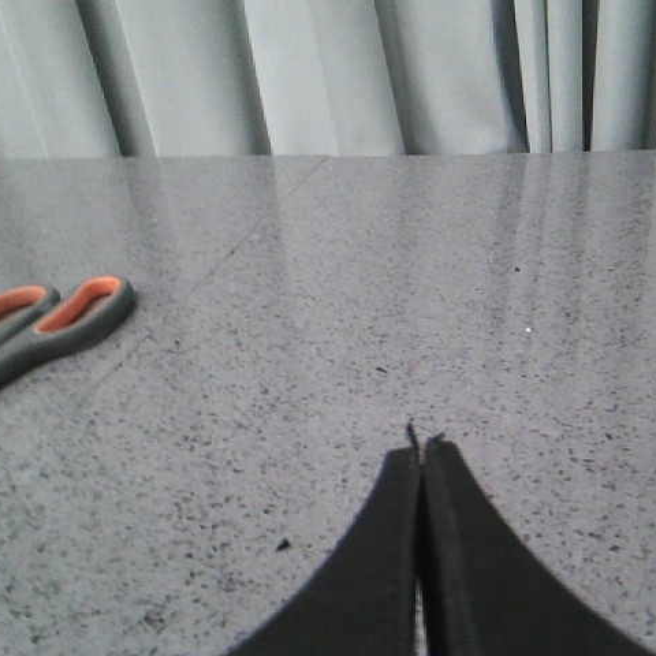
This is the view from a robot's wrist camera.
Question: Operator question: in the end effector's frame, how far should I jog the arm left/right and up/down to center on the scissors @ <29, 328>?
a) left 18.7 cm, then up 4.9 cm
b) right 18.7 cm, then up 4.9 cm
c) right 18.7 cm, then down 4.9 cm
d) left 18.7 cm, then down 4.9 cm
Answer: d

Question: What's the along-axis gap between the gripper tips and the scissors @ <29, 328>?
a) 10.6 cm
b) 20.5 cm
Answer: b

